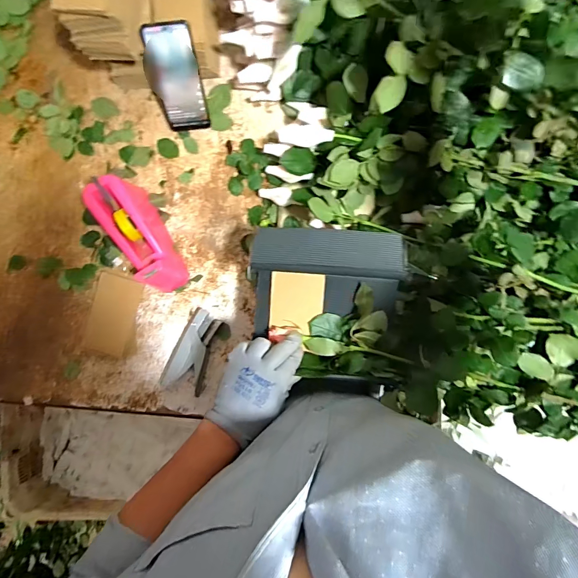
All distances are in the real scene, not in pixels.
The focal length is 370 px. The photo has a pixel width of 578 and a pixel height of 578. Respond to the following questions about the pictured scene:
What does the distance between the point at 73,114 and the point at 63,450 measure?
1050mm

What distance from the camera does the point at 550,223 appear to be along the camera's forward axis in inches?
23.86

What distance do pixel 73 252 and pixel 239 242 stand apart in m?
0.310

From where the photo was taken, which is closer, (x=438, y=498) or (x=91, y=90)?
(x=438, y=498)

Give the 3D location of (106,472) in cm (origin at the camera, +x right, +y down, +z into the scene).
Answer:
(-56.9, 57.2, 114.1)

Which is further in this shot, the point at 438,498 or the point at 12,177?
the point at 12,177

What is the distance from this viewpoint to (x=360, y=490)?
10.73 inches

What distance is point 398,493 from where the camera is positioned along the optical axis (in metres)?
0.265

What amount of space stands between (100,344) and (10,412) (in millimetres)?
651

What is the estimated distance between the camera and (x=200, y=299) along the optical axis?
2.243 feet

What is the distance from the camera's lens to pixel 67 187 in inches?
27.70

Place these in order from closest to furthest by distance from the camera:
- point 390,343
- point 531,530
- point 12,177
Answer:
point 531,530 < point 390,343 < point 12,177

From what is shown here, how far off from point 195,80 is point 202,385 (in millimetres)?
537

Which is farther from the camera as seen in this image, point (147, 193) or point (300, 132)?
point (147, 193)

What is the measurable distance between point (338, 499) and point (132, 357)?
52.2 cm

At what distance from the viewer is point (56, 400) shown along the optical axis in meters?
0.679

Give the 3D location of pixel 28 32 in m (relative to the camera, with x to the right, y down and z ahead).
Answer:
(-0.506, -0.500, 0.713)

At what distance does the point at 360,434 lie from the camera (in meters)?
0.365

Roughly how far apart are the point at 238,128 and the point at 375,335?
1.520 ft

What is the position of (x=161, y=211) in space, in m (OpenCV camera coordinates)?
(-0.239, -0.145, 0.686)

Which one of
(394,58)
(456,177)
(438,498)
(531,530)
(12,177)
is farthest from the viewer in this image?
(12,177)

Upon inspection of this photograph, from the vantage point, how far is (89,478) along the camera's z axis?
1154 millimetres

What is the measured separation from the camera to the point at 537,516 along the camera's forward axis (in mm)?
212
